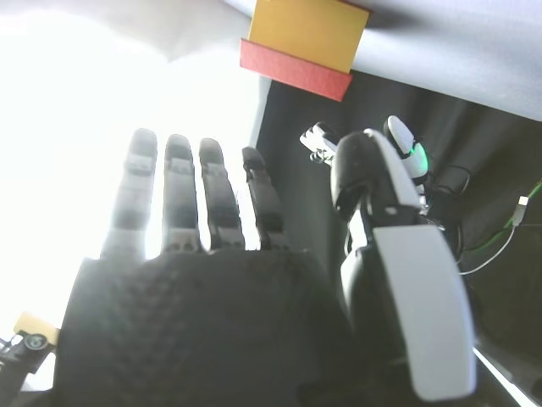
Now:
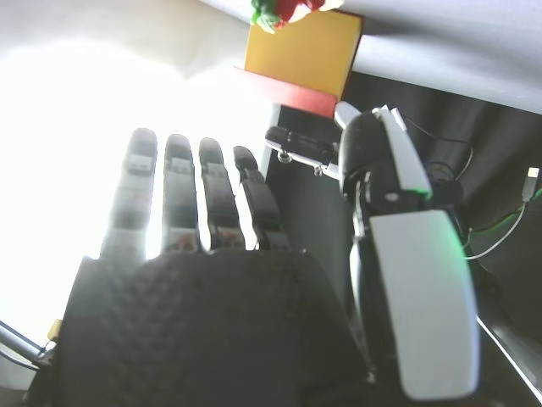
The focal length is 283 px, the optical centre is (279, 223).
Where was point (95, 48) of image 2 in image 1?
[75, 23]
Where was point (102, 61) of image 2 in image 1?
[83, 38]
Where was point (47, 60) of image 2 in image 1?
[22, 32]
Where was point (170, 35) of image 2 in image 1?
[156, 15]
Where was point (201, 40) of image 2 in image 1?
[189, 23]
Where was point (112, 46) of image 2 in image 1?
[93, 22]
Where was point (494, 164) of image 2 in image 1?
[474, 163]
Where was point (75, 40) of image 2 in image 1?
[54, 13]
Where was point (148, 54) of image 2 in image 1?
[132, 34]
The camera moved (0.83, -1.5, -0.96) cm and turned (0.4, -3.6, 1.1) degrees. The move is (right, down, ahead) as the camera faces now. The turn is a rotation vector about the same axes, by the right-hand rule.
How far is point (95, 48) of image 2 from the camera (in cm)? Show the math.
Same point in image 1: (75, 23)
Lens distortion: too large to triangulate
Depth ≈ 48.9 cm
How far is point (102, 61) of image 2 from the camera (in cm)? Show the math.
Same point in image 1: (83, 38)
Lens distortion: too large to triangulate
Depth ≈ 50.7 cm
